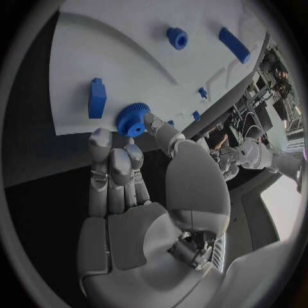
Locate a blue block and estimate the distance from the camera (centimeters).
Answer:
[97, 97], 5.4 centimeters

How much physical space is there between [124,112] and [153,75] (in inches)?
2.18

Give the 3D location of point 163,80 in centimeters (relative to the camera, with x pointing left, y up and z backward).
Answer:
(-1.7, 8.0, -10.1)

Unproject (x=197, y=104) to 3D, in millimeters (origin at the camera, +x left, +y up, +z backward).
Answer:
(-130, 110, -208)

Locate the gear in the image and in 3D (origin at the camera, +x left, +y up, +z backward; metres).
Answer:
(132, 119), at (0.026, 0.039, -0.119)

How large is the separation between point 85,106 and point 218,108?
53.5cm

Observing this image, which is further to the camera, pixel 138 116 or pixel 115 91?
pixel 138 116

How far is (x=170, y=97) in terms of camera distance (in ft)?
0.46

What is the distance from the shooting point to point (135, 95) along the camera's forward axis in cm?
10.5

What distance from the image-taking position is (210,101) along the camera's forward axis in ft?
0.72

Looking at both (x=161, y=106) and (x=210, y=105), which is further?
(x=210, y=105)

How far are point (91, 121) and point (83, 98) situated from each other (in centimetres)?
3.7

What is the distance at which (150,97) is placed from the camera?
12.0cm

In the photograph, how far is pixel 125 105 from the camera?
11.2 cm

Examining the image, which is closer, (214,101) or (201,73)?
(201,73)

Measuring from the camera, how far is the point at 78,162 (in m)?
0.17

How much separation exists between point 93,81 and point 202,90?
0.617 feet

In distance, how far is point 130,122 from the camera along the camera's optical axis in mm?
120

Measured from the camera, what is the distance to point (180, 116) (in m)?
0.23
